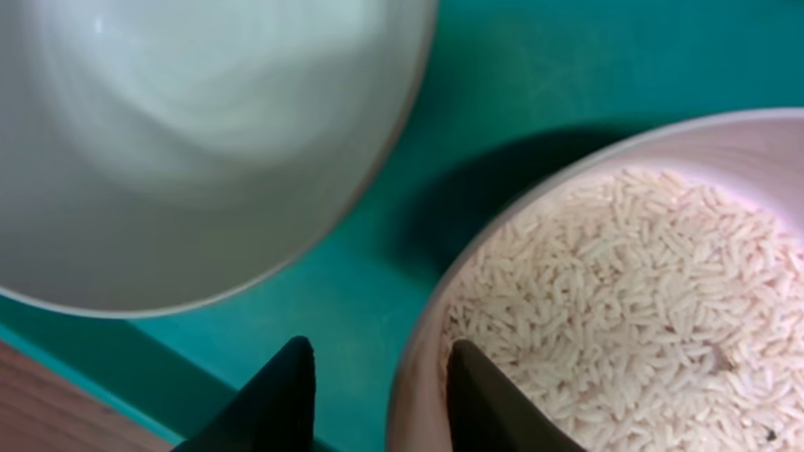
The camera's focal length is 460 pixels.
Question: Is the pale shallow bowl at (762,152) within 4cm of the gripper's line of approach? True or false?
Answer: False

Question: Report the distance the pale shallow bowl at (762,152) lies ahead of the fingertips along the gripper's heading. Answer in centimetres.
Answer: Something like 1.8cm.

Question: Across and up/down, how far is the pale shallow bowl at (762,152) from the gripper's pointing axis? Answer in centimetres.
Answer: Shift 7.9cm right and 4.0cm up.

